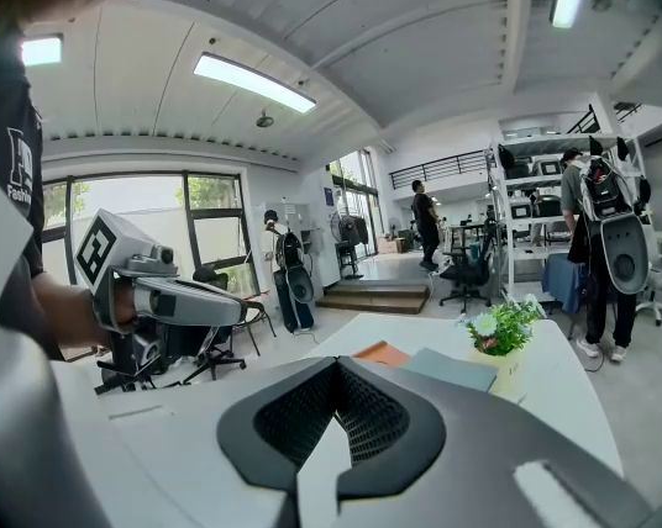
The nearer to the camera, of the grey cover seen at (451,368) and the point at (210,242), is the grey cover seen at (451,368).
In this image, the depth of the point at (209,263) is roughly 8.9 feet.
The point at (183,169) has a depth from the camera of 7.4 feet.
The estimated depth of the point at (231,173) from the camera is 9.4 feet.
The distance between the camera and the point at (199,146) comes out to 7.0 feet.
From the camera's viewpoint, the farther of the point at (220,170) and the point at (178,217) is the point at (220,170).
distance from the point at (183,169) to the grey cover seen at (451,368) is roughly 11.6 feet
